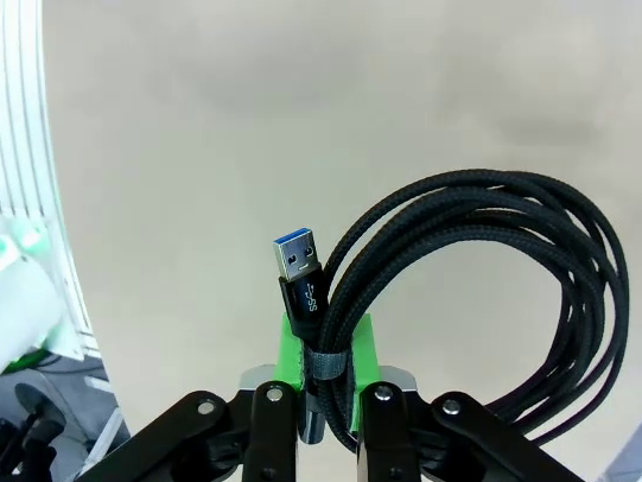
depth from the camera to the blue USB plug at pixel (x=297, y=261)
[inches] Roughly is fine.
Depth: 5 in.
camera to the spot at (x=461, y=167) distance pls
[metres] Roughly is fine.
It's 0.26 m away.
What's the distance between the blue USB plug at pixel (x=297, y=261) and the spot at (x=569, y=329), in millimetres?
Looks like 105 mm.
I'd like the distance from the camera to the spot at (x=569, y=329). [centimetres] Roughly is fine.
Approximately 14 cm.
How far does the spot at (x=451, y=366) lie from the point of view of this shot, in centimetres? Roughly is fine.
Roughly 34 cm from the viewpoint.
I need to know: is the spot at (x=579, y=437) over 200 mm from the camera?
Yes.
